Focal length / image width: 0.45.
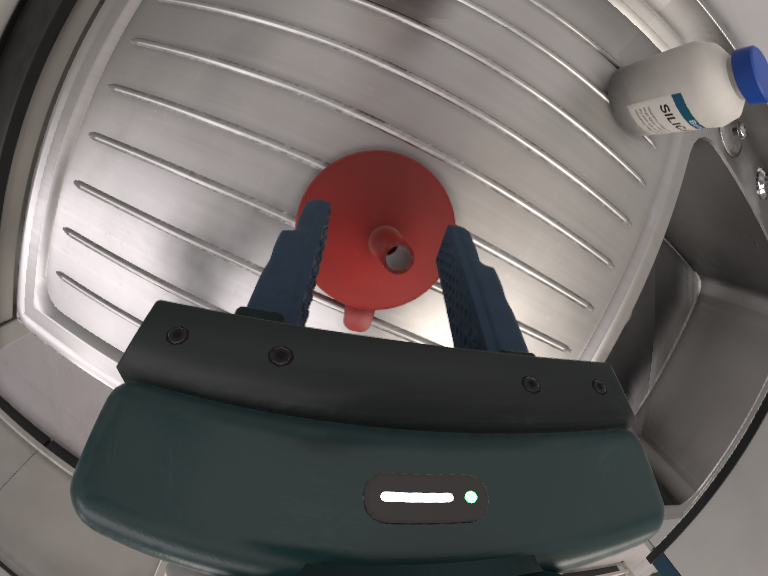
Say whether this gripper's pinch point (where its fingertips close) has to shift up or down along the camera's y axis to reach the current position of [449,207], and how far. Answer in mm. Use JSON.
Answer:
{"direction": "up", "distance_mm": 32}

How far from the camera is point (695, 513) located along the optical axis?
47.2cm

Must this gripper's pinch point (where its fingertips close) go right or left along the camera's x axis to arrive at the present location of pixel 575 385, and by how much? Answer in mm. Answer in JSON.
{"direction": "right", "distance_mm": 43}

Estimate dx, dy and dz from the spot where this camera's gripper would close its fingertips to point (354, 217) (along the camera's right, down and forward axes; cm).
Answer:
(-1.7, -1.4, 3.6)

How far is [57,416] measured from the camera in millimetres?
1197

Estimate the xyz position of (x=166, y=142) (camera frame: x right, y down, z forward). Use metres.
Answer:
(-0.169, -0.113, 0.215)

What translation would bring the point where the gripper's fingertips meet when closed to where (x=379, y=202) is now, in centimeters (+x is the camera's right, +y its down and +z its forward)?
(-0.3, -2.2, 3.6)

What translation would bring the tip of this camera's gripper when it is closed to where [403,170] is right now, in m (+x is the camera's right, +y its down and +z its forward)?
(0.012, -0.052, 0.065)

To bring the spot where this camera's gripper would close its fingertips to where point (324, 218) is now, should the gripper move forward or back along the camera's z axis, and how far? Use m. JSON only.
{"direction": "back", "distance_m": 0.022}

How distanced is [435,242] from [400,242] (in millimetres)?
97

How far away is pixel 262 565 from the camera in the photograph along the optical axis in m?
0.032

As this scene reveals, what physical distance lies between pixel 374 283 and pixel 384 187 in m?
0.058

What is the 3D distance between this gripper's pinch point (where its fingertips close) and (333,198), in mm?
70

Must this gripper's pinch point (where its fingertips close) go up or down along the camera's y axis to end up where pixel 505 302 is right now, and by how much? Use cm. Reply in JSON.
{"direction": "down", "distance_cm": 3.0}

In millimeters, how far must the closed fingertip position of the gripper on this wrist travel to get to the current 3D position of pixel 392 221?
29

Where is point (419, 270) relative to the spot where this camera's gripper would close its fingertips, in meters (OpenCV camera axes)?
(0.021, 0.014, 0.065)

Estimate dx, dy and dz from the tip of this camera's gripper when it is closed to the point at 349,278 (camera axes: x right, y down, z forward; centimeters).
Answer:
(-2.2, 1.9, 6.1)

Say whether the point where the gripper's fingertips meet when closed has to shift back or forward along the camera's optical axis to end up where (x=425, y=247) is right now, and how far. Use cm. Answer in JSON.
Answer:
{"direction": "forward", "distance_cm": 5.4}

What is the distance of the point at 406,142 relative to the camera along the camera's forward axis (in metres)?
0.234

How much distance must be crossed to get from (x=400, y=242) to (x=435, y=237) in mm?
96
